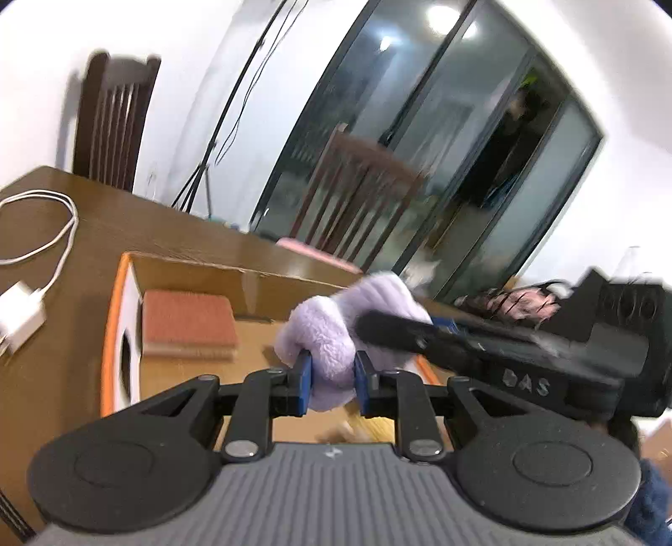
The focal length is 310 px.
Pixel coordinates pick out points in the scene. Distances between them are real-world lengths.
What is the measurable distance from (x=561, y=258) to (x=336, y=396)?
2963mm

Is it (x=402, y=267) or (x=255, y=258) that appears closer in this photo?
(x=255, y=258)

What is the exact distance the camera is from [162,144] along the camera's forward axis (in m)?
1.226

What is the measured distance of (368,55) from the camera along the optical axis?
4.953 ft

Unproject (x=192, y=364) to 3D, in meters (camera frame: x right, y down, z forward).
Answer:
(-0.142, 0.084, 0.285)

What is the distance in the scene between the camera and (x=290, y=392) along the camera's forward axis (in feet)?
0.326

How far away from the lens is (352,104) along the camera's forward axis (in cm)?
169.2

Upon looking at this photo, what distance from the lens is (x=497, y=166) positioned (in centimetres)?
258.3

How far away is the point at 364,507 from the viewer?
44 mm

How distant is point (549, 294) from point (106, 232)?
2408 mm

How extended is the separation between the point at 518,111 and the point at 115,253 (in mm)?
3012

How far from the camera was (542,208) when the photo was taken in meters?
2.267

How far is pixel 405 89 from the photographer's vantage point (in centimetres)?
167.3

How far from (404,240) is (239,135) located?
1406mm

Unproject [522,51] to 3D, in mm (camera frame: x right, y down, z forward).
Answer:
(1341, -1627, 1474)

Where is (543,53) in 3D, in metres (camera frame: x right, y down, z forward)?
(1.530, -1.656, 1.446)

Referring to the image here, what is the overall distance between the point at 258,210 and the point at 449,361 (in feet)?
6.378

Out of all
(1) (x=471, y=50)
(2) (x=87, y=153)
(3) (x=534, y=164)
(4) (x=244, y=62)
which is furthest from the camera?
(3) (x=534, y=164)

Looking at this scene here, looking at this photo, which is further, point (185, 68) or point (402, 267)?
point (402, 267)

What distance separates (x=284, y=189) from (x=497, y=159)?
2046 mm

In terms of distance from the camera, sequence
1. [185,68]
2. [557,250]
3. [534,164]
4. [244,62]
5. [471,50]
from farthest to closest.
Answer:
[557,250], [534,164], [471,50], [244,62], [185,68]

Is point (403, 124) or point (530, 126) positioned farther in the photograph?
point (530, 126)

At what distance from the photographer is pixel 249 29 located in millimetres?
1220
